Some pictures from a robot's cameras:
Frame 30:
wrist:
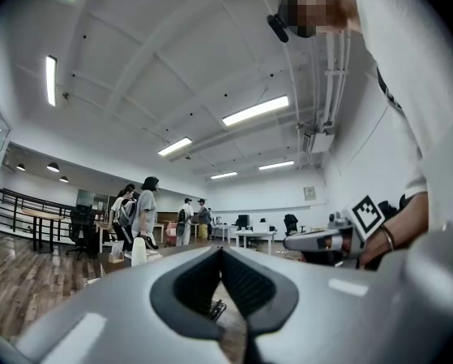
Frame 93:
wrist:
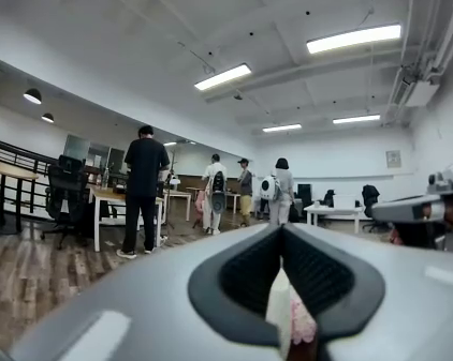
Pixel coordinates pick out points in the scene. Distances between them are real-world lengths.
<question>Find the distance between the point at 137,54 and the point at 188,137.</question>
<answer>2.24 m</answer>
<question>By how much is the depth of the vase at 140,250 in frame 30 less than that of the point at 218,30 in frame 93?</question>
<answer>1.68 m</answer>
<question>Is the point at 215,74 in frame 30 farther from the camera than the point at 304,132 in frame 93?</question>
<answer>no</answer>
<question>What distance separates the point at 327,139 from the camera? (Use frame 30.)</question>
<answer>2.57 m</answer>
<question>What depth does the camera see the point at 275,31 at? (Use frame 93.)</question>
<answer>1.88 m</answer>
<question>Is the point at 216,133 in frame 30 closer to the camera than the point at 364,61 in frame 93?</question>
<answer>no</answer>
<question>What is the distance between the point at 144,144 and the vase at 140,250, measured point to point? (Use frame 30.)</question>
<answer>4.47 m</answer>
